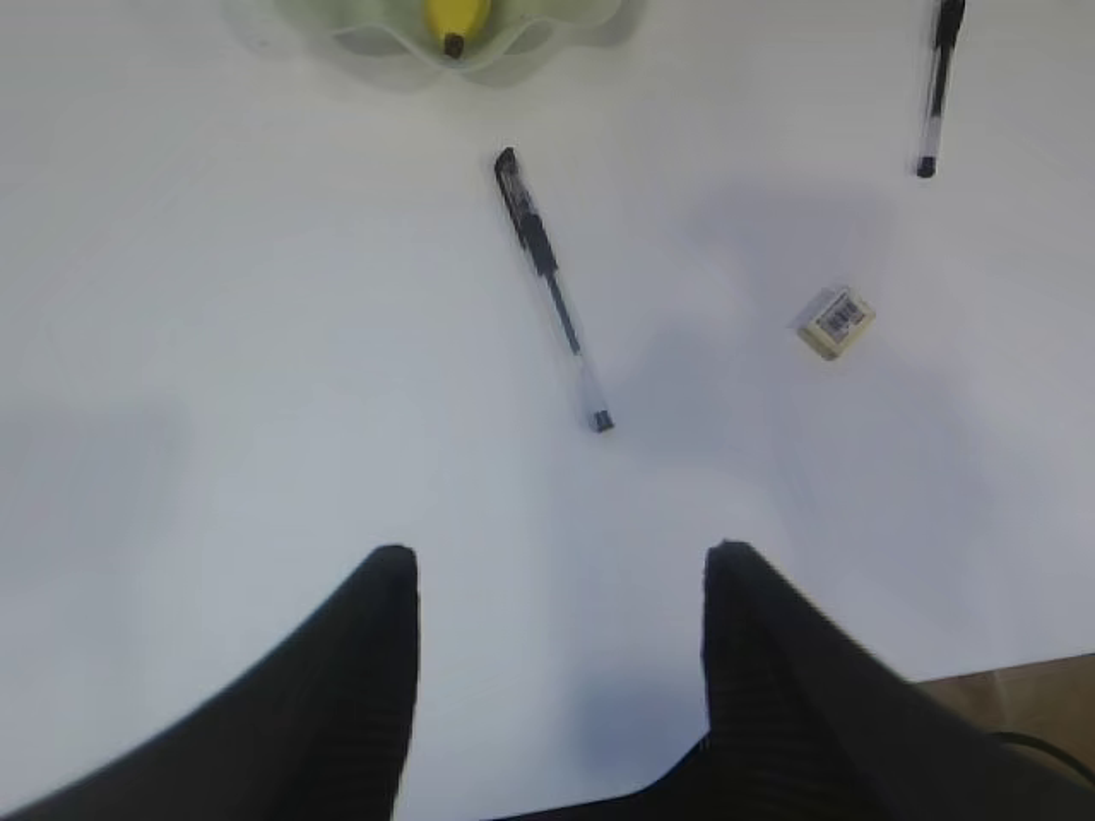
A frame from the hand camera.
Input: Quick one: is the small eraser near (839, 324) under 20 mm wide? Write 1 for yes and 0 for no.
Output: 0
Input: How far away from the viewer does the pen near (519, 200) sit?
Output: Its depth is about 420 mm.
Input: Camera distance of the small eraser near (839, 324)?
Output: Looks like 418 mm.
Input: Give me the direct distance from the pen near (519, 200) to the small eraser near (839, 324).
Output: Estimated: 170 mm.
